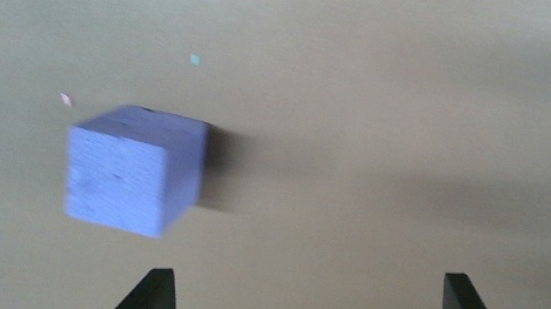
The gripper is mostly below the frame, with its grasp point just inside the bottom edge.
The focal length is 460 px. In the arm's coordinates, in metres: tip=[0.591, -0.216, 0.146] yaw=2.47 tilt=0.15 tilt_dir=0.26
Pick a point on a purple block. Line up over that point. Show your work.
Purple block: pixel (136, 170)
Going straight down, the gripper lands at: (342, 171)
Gap right in the image ≈ -0.107 m
Gap up in the image ≈ 0.021 m
Image right, in the arm's axes = (cos(yaw), sin(yaw)) = (cos(2.47), sin(2.47)) = (-0.783, 0.622)
Image up, in the arm's axes = (-sin(yaw), cos(yaw)) = (-0.622, -0.783)
Move = gap right × image right + gap up × image up = -0.107 × (-0.783, 0.622) + 0.021 × (-0.622, -0.783) = (0.071, -0.083) m
Goal = tip + move = (0.591, -0.216) + (0.071, -0.083) = (0.662, -0.299) m
Distance to move = √(0.071² + (-0.083)²) = 0.109 m
Lined up before the move (within 0.02 m)? 0.109 ≥ 0.02, so no
